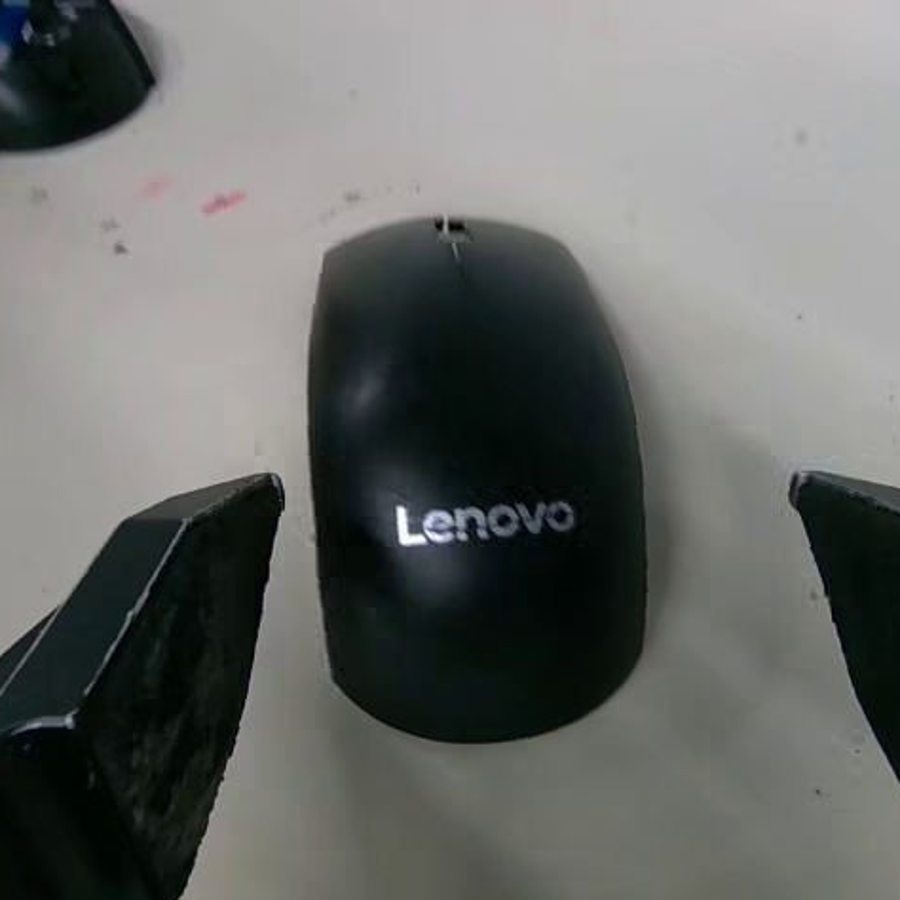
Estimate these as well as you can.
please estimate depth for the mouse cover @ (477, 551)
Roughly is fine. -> 11cm.
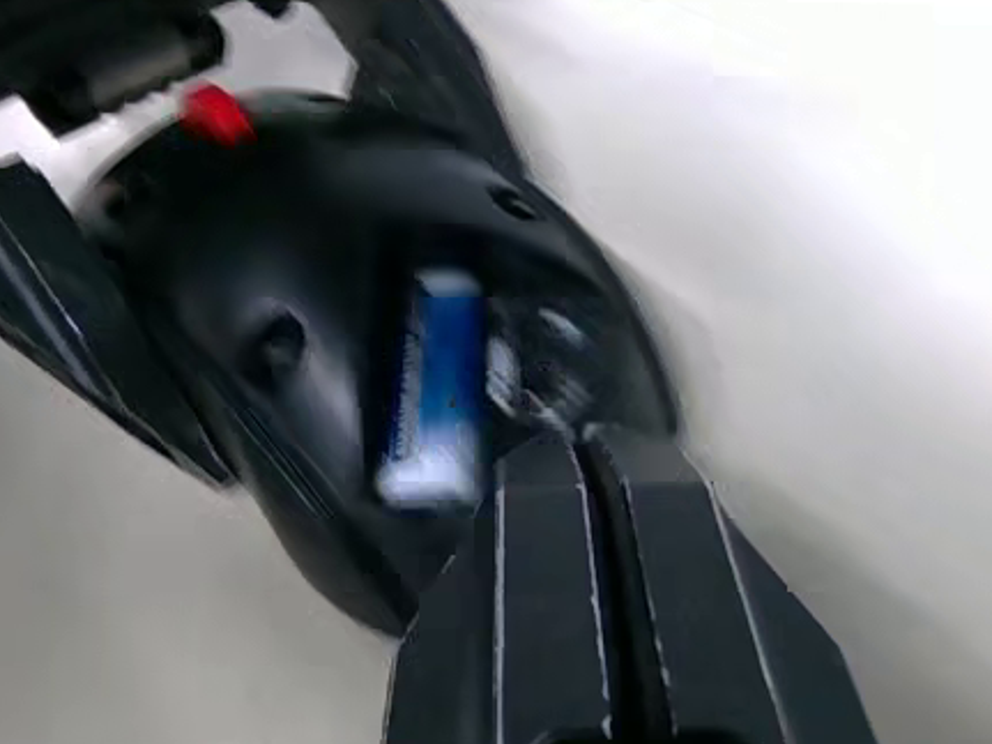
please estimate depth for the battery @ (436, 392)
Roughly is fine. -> 11cm.
